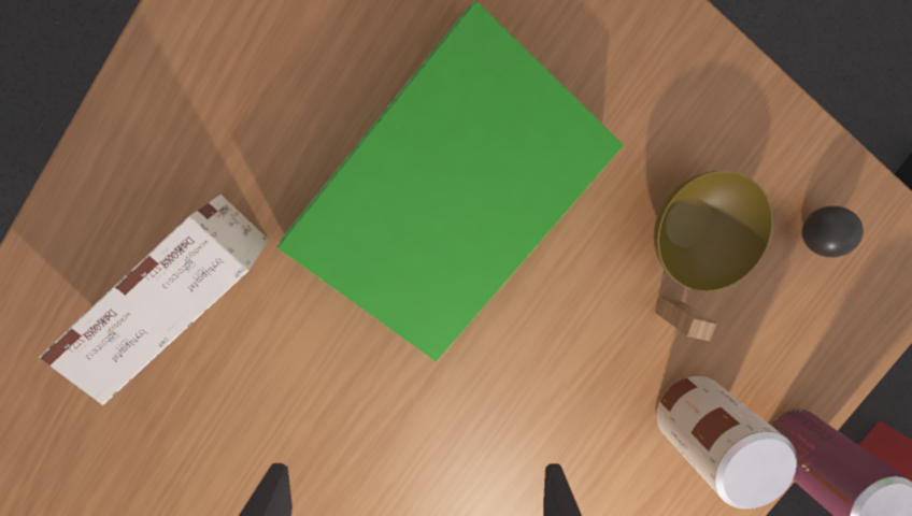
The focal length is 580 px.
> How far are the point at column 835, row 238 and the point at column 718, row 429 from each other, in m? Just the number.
0.198
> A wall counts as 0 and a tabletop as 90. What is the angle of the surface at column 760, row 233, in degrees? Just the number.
17
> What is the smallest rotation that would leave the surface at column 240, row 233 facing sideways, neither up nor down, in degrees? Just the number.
0
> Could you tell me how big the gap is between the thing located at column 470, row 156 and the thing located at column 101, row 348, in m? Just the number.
0.013
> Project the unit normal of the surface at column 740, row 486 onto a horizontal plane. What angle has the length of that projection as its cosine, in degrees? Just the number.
90
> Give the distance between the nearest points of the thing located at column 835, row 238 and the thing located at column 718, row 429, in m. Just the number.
0.152
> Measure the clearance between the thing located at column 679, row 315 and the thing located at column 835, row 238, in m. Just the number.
0.121
